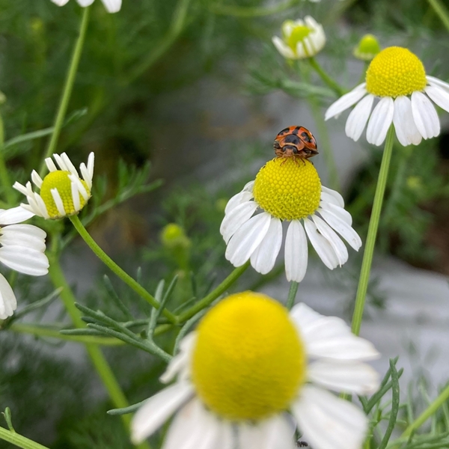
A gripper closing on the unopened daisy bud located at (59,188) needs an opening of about 1.1 centimeters.
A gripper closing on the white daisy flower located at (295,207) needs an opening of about 1.9 centimeters.
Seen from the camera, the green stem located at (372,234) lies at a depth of 10.4 centimeters.
